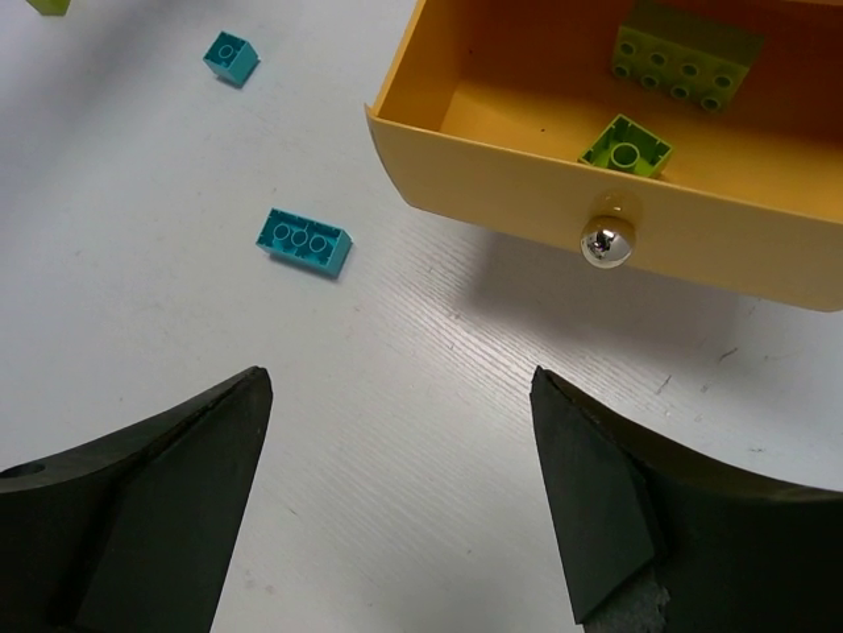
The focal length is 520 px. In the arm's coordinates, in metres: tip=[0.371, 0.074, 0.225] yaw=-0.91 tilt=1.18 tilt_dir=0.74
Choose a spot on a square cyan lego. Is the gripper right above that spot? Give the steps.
Square cyan lego: at (232, 58)
Spot straight below the gripper: (469, 436)
Offset right in the picture ≈ -0.199 m
Offset up in the picture ≈ 0.321 m
Picture right, in the arm's axes = (cos(yaw), sin(yaw)) = (cos(-0.91), sin(-0.91)) = (0.614, -0.790)
Picture up, in the arm's axes = (-sin(yaw), cos(yaw)) = (0.790, 0.614)
Move = offset right × picture right + offset up × picture up = -0.199 × (0.614, -0.790) + 0.321 × (0.790, 0.614) = (0.131, 0.354) m
Goal = tip + move = (0.371, 0.074) + (0.131, 0.354) = (0.502, 0.428) m
Distance to move = √(0.131² + 0.354²) = 0.377 m
Lined up (within 0.02 m)? 0.377 ≥ 0.02, so no
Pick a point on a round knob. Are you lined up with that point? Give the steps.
Round knob: at (607, 243)
Spot straight below the gripper: (469, 436)
Offset right in the picture ≈ 0.073 m
Offset up in the picture ≈ 0.068 m
Picture right, in the arm's axes = (cos(yaw), sin(yaw)) = (cos(-0.91), sin(-0.91)) = (0.614, -0.790)
Picture up, in the arm's axes = (-sin(yaw), cos(yaw)) = (0.790, 0.614)
Move = offset right × picture right + offset up × picture up = 0.073 × (0.614, -0.790) + 0.068 × (0.790, 0.614) = (0.099, -0.016) m
Goal = tip + move = (0.371, 0.074) + (0.099, -0.016) = (0.470, 0.058) m
Distance to move = √(0.099² + (-0.016)²) = 0.100 m
Lined up (within 0.02 m)? 0.100 ≥ 0.02, so no
